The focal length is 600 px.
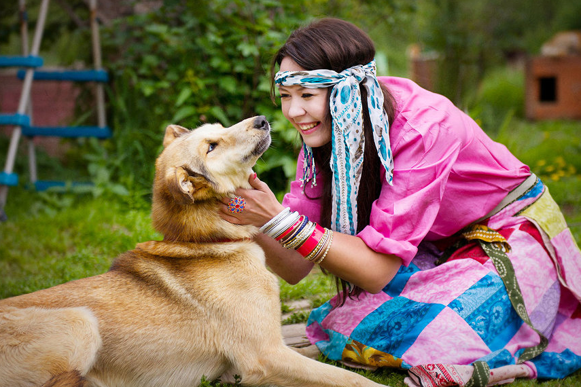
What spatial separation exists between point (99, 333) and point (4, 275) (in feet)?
7.71

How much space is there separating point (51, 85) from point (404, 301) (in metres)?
6.11

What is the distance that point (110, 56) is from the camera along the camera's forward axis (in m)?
6.58

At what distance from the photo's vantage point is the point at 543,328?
2.99 m

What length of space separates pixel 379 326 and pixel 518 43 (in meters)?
14.7

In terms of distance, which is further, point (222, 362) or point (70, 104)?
point (70, 104)

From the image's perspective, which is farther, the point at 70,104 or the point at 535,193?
the point at 70,104

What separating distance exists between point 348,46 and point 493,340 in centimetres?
156

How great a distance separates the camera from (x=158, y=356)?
266cm

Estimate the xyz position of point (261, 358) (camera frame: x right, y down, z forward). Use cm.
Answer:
(-13, 74, 266)

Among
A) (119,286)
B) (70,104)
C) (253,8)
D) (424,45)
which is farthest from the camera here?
(424,45)

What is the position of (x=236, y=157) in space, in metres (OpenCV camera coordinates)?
(-0.26, -0.18, 2.86)

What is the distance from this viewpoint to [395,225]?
2.72 m

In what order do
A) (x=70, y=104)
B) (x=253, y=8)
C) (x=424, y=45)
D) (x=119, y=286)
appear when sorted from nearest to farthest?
(x=119, y=286)
(x=253, y=8)
(x=70, y=104)
(x=424, y=45)

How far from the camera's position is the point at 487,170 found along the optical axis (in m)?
2.98

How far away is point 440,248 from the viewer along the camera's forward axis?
3.28 meters

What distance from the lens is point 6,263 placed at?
184 inches

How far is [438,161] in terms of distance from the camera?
2738 millimetres

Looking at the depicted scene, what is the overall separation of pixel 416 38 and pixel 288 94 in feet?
37.1

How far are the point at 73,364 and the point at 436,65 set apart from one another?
6659 millimetres

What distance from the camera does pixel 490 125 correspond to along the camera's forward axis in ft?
27.1

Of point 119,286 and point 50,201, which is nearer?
point 119,286

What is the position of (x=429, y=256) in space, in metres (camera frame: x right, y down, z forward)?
(0.74, 0.34, 3.22)
